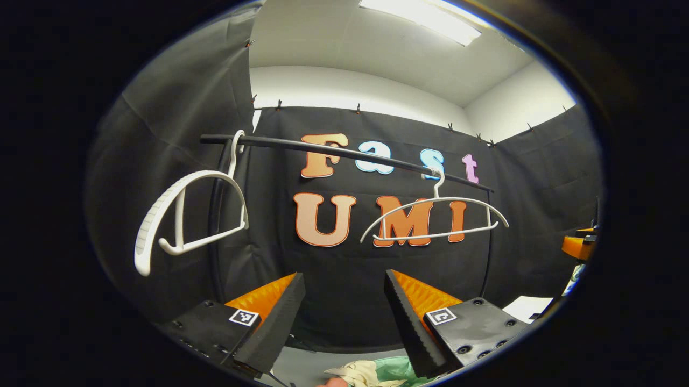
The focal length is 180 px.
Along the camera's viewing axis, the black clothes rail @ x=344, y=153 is 31.6 centimeters out.
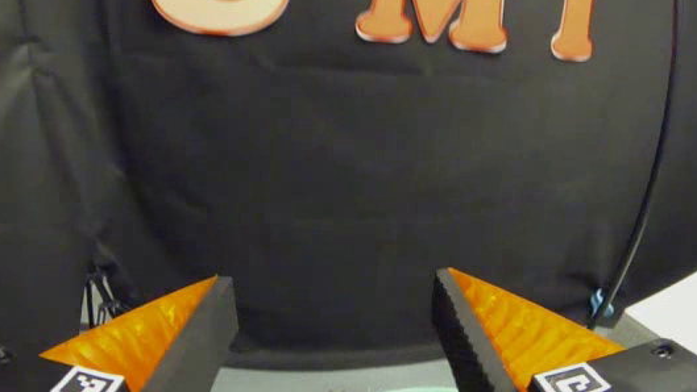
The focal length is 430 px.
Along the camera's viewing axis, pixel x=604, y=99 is 85.3 centimeters out.
